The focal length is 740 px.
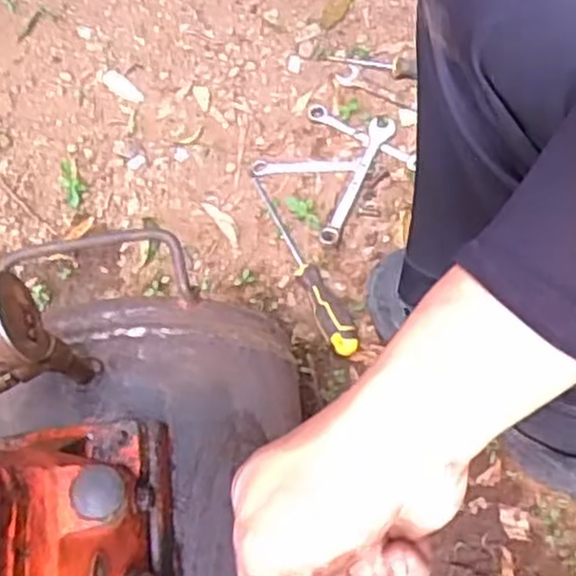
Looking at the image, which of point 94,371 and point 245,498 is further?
point 94,371

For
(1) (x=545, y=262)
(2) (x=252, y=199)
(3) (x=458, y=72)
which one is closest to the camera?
(1) (x=545, y=262)

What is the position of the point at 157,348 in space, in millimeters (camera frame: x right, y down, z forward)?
(-85, 40, 488)

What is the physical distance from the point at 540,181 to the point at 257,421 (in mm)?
292

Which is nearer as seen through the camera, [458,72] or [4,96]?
[458,72]

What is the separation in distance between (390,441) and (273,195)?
56.9cm

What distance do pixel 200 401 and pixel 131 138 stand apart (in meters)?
0.471

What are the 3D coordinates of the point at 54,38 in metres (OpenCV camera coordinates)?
(-0.290, -0.310, 0.916)

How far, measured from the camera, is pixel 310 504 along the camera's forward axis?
0.281 meters

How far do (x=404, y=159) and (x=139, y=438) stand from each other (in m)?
0.505

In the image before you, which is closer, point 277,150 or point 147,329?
point 147,329

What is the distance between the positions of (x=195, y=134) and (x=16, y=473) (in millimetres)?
601

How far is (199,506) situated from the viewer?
0.457 meters

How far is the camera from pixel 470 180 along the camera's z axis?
1.247ft

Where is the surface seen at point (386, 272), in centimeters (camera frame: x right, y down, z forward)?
(9.7, -1.6, 72.5)

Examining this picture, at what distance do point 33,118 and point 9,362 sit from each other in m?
0.595

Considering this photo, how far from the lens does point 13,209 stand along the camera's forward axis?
85.1 centimetres

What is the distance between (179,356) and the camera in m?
0.491

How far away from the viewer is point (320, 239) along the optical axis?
2.620ft

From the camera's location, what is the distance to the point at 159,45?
90.3cm

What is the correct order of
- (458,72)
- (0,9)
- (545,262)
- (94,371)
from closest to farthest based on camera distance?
(545,262), (458,72), (94,371), (0,9)

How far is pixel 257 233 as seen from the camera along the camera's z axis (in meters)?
0.813

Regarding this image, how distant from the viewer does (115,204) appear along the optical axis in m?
0.845
